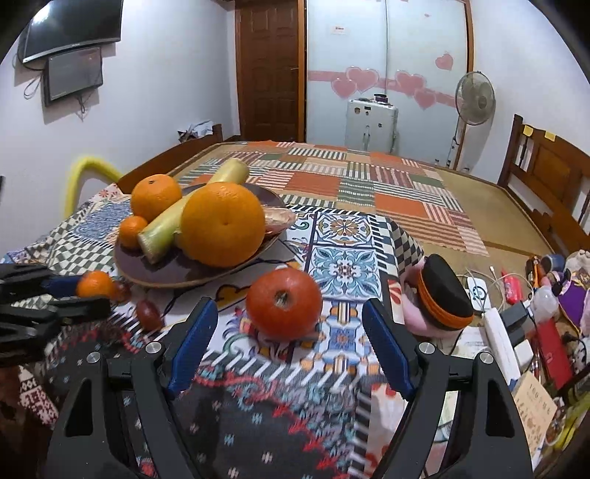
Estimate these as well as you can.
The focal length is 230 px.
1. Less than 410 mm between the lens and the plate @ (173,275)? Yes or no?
yes
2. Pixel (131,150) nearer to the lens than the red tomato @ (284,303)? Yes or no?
no
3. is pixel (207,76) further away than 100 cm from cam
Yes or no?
yes
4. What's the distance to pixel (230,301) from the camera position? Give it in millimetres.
around 175 mm
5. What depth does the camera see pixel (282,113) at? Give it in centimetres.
around 236.6 cm
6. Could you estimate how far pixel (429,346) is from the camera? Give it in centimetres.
around 6.9 cm
